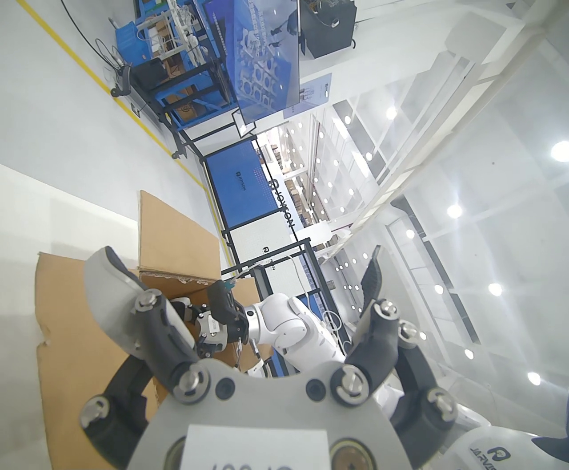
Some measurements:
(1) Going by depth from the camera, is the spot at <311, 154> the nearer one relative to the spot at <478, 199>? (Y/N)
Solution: N
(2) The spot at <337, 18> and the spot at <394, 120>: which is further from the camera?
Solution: spot at <394, 120>
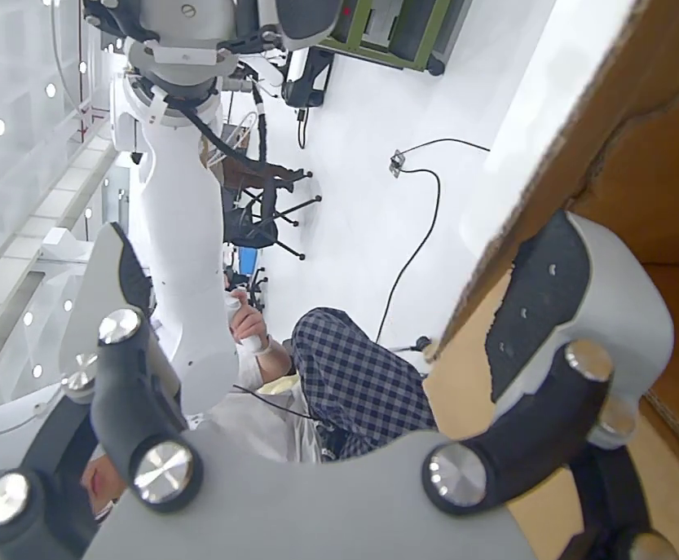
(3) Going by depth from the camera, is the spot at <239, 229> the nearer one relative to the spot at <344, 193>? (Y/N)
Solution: N
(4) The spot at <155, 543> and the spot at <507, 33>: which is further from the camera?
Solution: spot at <507, 33>
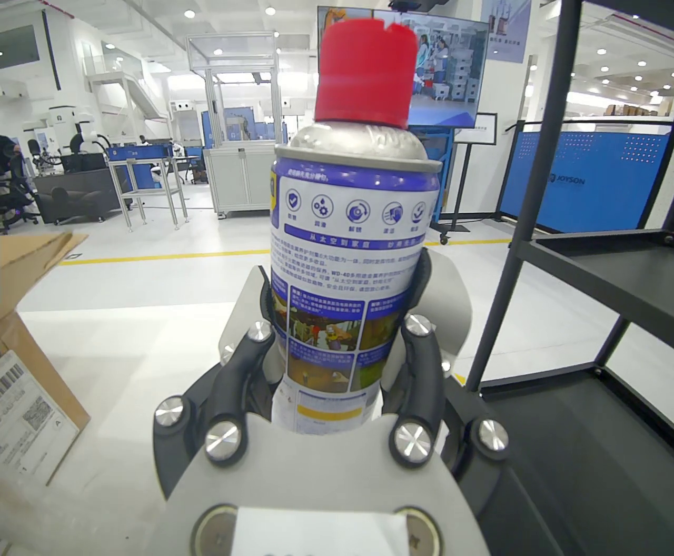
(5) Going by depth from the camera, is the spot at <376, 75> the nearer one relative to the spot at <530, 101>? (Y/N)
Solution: Y
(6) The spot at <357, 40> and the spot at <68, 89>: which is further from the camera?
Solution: spot at <68, 89>
